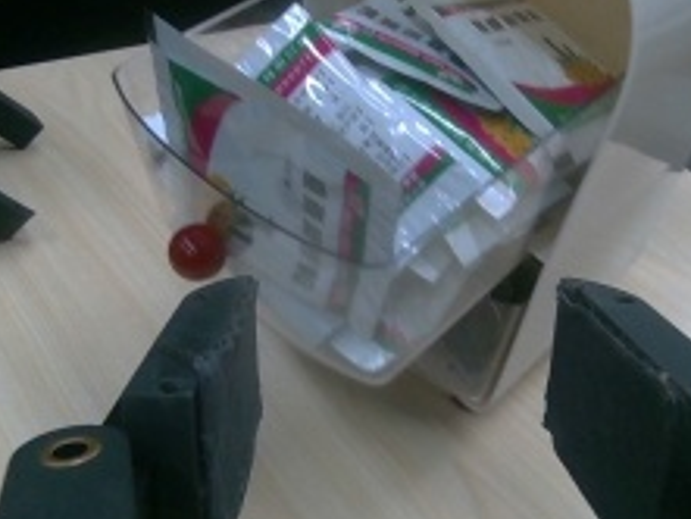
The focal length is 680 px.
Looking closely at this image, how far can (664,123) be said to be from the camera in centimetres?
25.5

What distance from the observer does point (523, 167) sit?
0.680 ft

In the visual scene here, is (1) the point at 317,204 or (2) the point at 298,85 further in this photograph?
(2) the point at 298,85

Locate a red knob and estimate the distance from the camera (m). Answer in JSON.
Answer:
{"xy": [195, 248], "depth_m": 0.197}

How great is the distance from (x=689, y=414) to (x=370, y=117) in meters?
0.147

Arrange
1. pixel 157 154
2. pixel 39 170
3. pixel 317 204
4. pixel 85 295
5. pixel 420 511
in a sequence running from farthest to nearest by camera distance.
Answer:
1. pixel 39 170
2. pixel 85 295
3. pixel 420 511
4. pixel 157 154
5. pixel 317 204

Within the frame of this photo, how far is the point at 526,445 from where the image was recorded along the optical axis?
0.301 metres

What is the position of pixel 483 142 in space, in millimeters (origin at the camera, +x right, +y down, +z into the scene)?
(42, -36, 209)

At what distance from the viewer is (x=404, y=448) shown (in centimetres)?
29.2

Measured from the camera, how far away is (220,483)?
7.7 centimetres

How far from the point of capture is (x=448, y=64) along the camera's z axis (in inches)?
8.89

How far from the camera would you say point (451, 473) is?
0.934ft

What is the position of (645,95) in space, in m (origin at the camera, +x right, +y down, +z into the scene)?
(0.093, -0.051, 0.211)

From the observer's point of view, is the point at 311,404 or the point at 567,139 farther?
the point at 311,404

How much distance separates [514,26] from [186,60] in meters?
0.133

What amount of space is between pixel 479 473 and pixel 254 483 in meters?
0.095

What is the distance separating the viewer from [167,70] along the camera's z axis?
0.578 feet

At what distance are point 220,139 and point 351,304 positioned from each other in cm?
5.9
